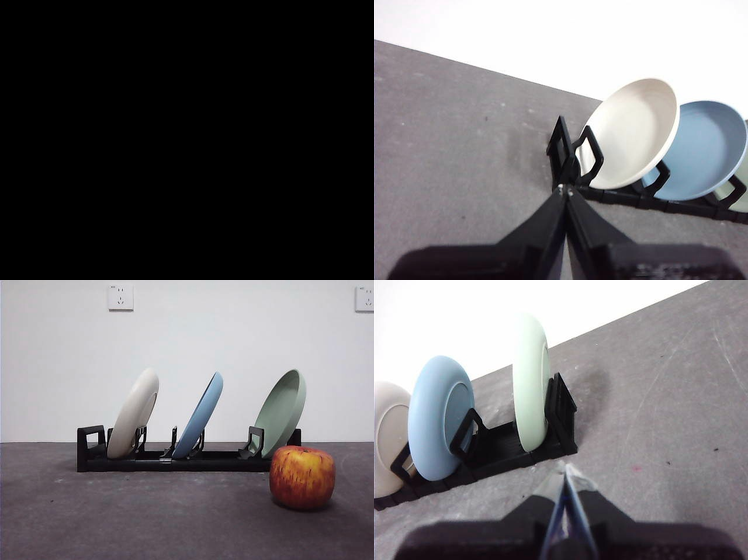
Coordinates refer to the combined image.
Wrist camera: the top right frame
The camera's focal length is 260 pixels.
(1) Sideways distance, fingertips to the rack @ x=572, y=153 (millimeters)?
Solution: 11 mm to the right
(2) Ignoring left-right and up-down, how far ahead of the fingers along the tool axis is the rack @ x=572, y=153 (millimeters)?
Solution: 228 mm
